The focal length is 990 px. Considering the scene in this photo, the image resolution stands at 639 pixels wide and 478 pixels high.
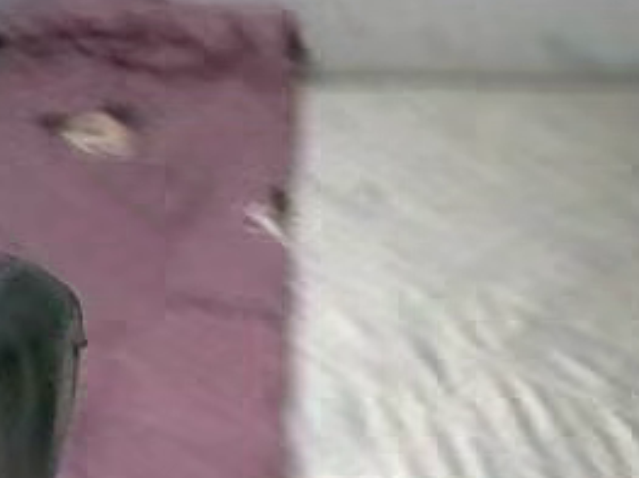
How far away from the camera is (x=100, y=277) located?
2.811 feet

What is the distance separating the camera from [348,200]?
106.4 cm

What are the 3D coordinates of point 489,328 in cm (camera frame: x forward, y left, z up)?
(84.1, -14.5, -7.7)

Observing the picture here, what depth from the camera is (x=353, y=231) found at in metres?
0.999

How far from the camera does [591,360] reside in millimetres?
804

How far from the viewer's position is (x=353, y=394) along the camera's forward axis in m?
0.751

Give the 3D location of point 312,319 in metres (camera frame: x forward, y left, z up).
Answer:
(0.846, 0.006, -0.069)

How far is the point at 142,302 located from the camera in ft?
2.699

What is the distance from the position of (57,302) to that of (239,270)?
0.781 meters

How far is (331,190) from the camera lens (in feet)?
3.550

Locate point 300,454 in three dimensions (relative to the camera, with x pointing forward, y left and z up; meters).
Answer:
(0.688, 0.013, -0.152)

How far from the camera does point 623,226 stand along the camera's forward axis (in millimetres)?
1023

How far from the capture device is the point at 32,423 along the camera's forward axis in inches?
3.42
